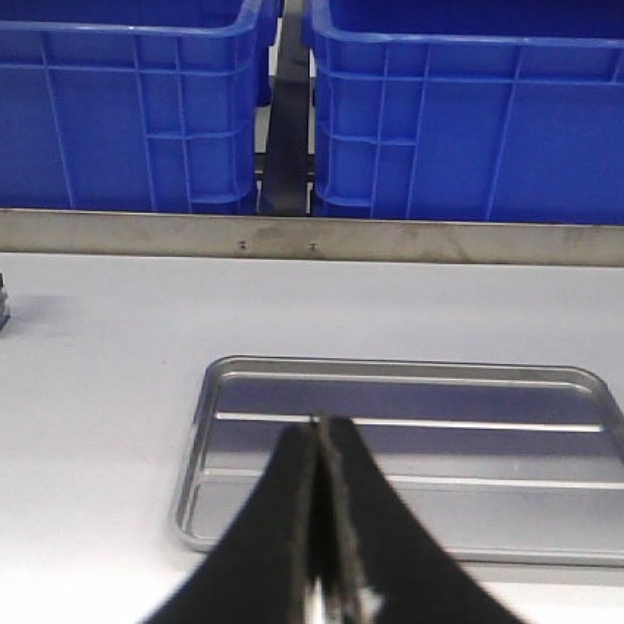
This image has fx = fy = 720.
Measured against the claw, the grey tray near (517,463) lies right.
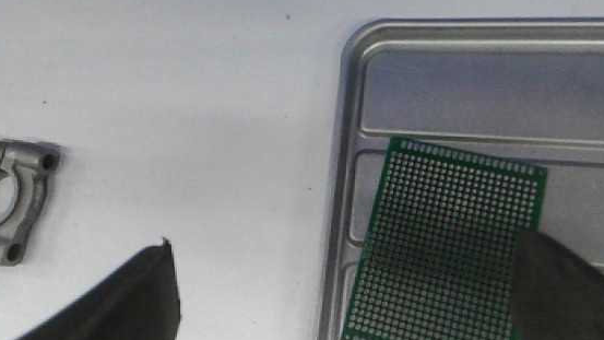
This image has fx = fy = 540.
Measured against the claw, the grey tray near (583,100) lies right.
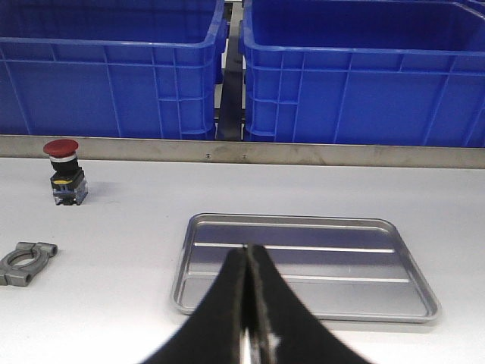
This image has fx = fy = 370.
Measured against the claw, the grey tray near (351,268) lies right.
